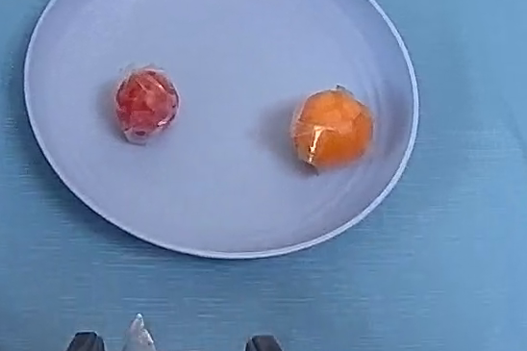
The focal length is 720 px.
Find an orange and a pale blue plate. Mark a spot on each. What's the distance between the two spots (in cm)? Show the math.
Orange: at (334, 128), depth ≈ 33.9 cm
Pale blue plate: at (248, 23), depth ≈ 39.8 cm
Difference across the image ≈ 7.3 cm
Depth difference = 39.8 - 33.9 = 5.9 cm
Total distance = √(difference across the image² + depth difference²) = √(7.3² + 5.9²) = 9.4 cm
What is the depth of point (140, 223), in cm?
33.8
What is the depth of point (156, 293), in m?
0.33
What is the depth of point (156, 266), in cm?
33.4
